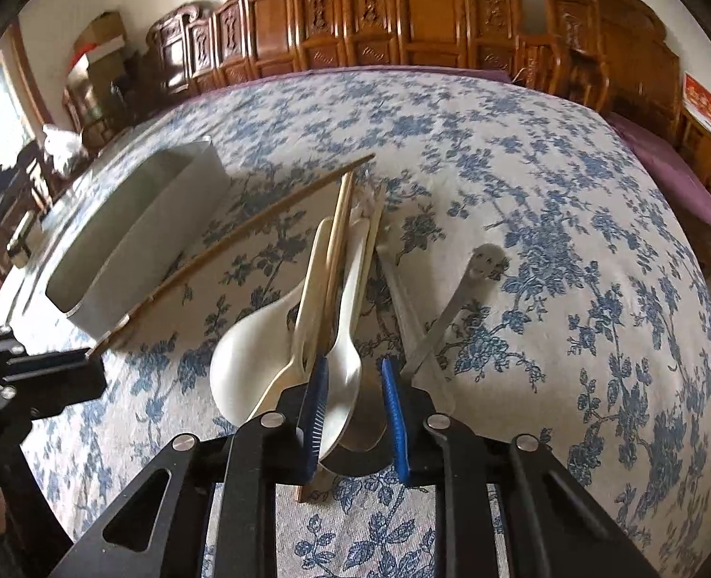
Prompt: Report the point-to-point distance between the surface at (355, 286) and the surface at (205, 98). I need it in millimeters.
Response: Around 769 millimeters.

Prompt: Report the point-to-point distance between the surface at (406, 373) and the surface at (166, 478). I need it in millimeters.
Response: Around 113 millimeters.

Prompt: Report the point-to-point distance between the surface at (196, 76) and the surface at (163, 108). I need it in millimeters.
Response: Around 338 millimeters.

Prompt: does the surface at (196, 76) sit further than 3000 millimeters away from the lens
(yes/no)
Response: No.

